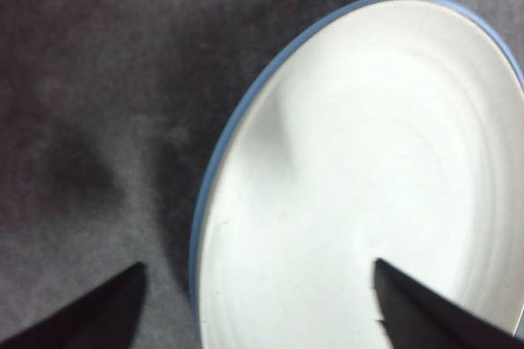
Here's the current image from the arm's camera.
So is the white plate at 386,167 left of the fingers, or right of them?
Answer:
Right
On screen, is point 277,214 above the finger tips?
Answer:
Yes
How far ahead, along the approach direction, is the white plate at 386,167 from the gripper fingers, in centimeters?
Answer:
Approximately 7.8 cm
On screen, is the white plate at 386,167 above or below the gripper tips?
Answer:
Above
